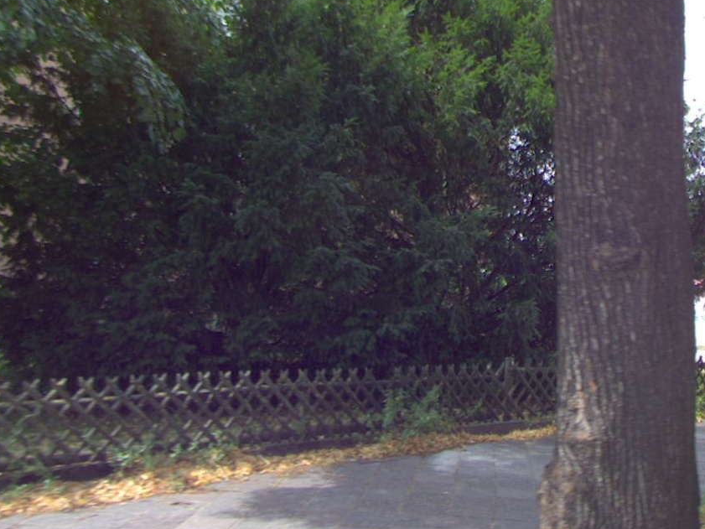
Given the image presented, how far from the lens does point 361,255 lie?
341 inches

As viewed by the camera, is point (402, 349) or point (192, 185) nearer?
point (192, 185)

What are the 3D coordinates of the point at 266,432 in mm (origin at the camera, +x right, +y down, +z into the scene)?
(-672, 1289, 6679)

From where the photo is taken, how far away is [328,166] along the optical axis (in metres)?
8.31

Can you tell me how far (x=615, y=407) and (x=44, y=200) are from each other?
6477 millimetres

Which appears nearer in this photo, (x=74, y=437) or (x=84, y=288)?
(x=74, y=437)

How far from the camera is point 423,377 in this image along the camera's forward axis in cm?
774

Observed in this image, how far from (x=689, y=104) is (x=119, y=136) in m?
7.11

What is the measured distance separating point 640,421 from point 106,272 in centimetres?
603

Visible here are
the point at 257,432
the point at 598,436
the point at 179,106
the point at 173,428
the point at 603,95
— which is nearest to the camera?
the point at 603,95

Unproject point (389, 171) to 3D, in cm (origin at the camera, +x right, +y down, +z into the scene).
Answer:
(46, -106, 999)

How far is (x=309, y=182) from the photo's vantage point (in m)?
8.64

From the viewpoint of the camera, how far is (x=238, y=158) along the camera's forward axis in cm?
906

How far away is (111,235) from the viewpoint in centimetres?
974

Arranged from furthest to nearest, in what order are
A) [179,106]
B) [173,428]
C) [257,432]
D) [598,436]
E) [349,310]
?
[349,310]
[179,106]
[598,436]
[173,428]
[257,432]

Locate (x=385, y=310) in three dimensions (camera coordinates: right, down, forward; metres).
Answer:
(0.37, 0.49, 9.16)

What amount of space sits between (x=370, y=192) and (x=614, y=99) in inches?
261

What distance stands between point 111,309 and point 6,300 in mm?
2172

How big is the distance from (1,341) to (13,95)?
3.09 m

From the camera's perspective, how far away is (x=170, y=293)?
28.5ft

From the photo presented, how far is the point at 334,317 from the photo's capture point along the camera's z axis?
32.3ft

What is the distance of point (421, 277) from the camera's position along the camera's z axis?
29.3 ft

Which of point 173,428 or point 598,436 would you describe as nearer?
point 173,428
